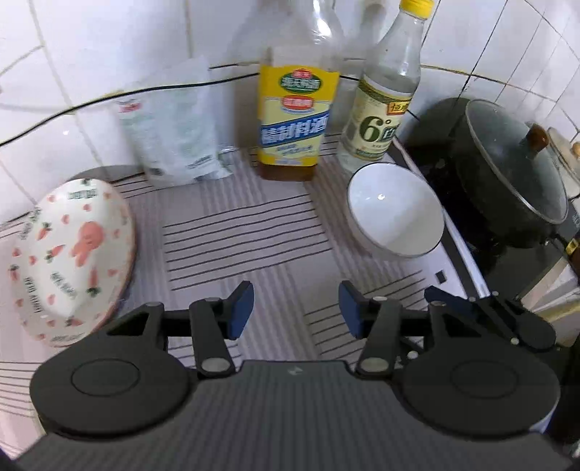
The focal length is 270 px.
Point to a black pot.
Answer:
(508, 181)

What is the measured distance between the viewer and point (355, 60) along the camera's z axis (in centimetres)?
28.8

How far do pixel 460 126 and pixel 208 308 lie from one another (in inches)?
17.17

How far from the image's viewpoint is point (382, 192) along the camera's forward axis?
0.31 m

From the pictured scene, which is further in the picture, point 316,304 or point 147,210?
point 147,210

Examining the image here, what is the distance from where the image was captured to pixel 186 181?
12.08 inches

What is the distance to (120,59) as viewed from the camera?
0.20 m

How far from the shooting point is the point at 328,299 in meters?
0.27

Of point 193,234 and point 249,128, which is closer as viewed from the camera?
point 193,234

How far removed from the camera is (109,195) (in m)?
0.27

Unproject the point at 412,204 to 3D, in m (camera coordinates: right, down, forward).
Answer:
(0.149, -0.028, 0.304)

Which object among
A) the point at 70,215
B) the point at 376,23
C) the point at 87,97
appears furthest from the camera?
the point at 70,215

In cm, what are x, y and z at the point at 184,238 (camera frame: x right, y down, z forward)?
(-12.1, 1.2, 29.7)

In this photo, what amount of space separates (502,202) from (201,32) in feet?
1.36

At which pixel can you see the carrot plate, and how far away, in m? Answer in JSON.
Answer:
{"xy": [69, 254], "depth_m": 0.247}

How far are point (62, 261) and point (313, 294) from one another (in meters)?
0.30

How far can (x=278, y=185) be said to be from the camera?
1.125 feet

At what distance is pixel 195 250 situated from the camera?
290 millimetres

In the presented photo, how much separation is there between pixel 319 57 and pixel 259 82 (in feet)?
0.20

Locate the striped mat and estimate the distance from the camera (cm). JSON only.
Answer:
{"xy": [247, 232], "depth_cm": 30.6}
